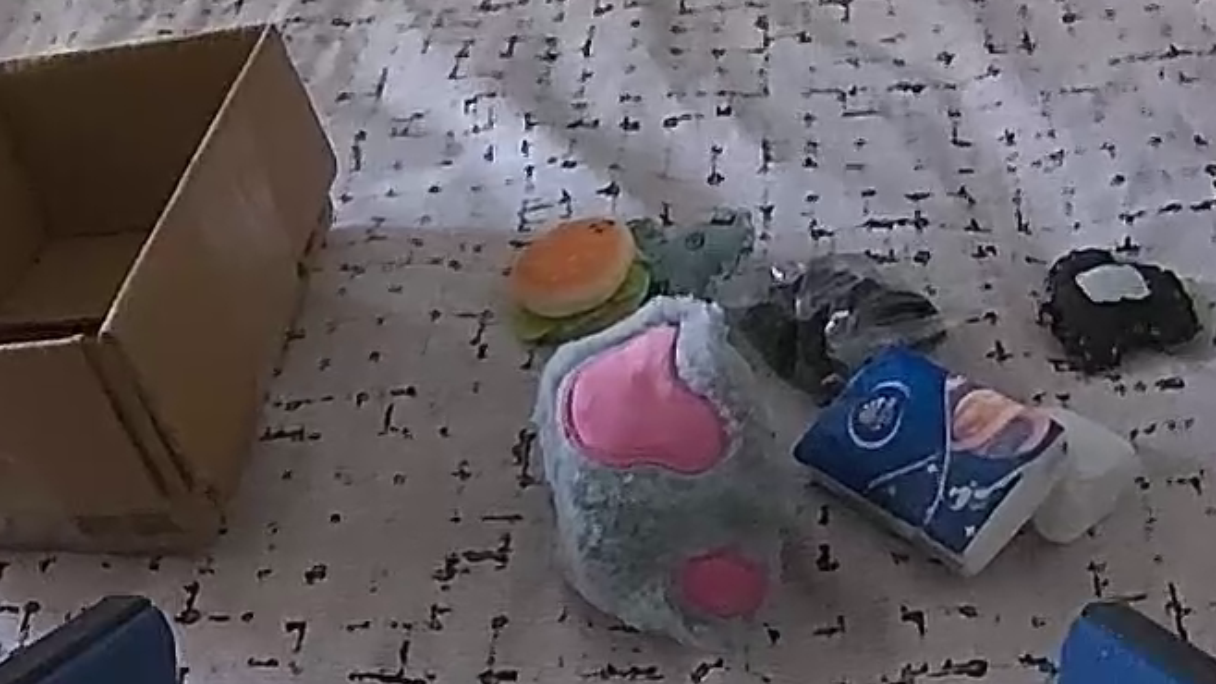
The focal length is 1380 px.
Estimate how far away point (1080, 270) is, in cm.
51.4
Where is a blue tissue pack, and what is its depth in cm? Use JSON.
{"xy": [947, 463], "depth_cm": 41.0}
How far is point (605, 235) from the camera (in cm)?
52.0
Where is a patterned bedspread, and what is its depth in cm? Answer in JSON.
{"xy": [947, 54], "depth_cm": 64.2}
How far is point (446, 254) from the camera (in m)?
0.587
